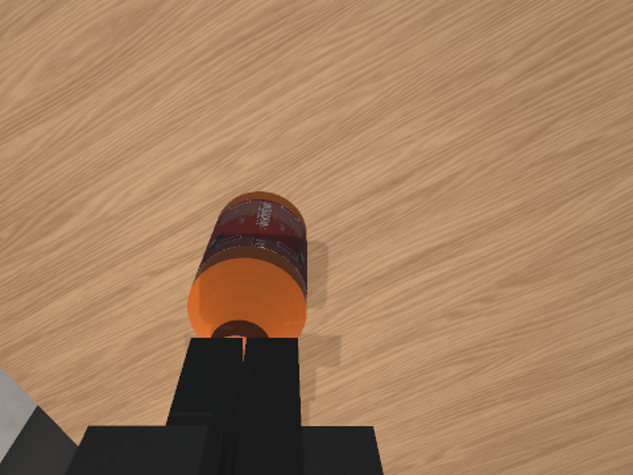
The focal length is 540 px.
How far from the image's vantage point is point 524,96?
1.132 ft

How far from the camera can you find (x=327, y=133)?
352 millimetres

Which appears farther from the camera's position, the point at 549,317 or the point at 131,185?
the point at 549,317

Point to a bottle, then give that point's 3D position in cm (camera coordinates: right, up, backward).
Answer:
(252, 272), at (-3.2, -1.8, -27.3)

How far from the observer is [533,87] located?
34.3 cm

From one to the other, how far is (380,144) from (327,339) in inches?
6.17

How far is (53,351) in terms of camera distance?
42.1 cm

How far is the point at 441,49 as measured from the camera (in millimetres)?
332

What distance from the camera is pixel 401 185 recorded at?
1.207 ft

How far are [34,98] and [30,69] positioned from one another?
0.71 inches

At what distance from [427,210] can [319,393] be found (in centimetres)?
17.6

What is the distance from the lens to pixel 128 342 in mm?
418

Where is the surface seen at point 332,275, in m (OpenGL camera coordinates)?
(0.012, -0.027, -0.396)

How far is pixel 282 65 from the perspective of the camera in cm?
33.4

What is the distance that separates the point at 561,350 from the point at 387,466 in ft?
0.58

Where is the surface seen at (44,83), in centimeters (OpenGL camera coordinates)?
(-17.3, 9.8, -33.5)
